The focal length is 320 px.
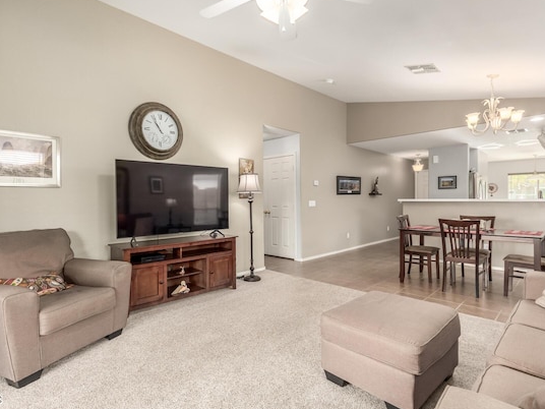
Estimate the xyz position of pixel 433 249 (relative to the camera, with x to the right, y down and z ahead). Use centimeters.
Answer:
(225, 63, 455)

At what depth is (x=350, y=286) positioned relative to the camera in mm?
4276

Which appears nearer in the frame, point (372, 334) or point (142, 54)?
point (372, 334)

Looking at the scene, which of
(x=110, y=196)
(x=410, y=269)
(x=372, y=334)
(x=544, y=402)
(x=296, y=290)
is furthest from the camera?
(x=410, y=269)

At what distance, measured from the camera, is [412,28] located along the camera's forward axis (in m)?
3.28

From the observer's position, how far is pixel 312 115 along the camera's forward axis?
611cm

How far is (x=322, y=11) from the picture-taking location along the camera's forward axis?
124 inches

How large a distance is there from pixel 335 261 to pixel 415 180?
593 centimetres

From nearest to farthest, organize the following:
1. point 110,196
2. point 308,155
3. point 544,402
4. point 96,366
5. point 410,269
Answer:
point 544,402
point 96,366
point 110,196
point 410,269
point 308,155

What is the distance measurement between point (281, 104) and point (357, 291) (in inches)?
129

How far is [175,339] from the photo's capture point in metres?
2.61

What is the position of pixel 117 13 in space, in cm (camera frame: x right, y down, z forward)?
(-174, -213, 343)

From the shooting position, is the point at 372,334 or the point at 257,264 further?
the point at 257,264

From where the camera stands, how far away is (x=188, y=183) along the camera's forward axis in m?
3.80

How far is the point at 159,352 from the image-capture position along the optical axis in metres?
2.38

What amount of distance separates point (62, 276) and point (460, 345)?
11.0 feet

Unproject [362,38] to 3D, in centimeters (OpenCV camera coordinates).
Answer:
(102, -189, 363)

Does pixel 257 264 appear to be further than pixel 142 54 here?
Yes

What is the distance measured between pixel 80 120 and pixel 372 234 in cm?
684

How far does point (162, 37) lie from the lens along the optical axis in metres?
3.84

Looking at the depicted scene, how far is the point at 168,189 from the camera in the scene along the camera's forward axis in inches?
142

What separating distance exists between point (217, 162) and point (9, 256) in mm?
2669

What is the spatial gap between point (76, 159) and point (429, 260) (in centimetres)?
450
